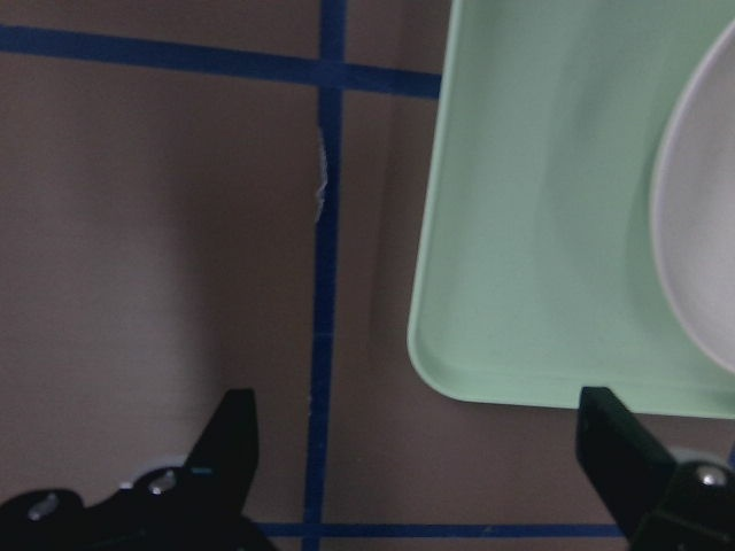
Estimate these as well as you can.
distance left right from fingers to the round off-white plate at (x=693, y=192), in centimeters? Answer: Looks like 13.0 centimeters right.
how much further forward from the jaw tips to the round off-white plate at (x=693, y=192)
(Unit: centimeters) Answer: About 10.1 centimeters, forward only.
